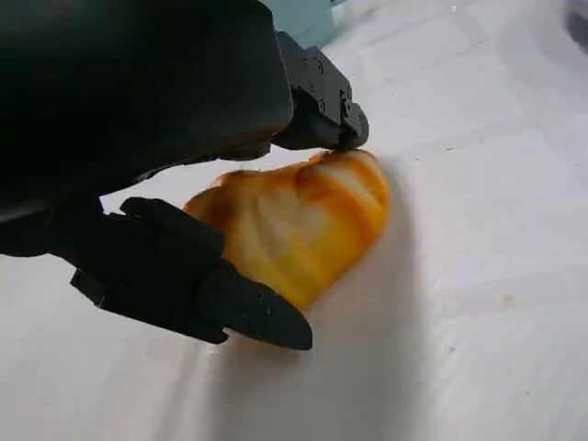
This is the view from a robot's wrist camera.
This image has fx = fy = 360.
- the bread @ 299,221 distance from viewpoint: 5.7 in
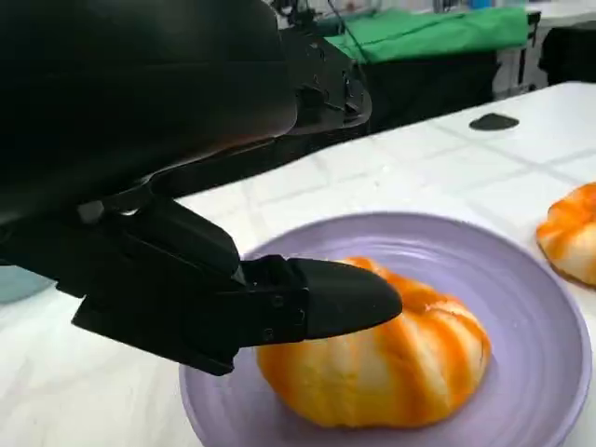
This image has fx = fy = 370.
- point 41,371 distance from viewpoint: 9.6 in
